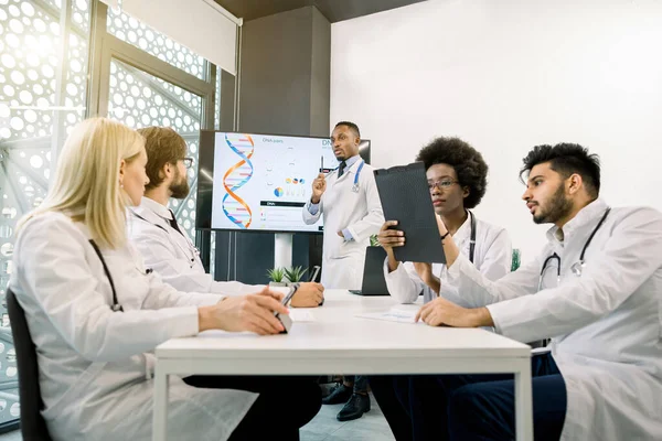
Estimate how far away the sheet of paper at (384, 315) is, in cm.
134.0
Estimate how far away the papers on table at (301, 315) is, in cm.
132.9
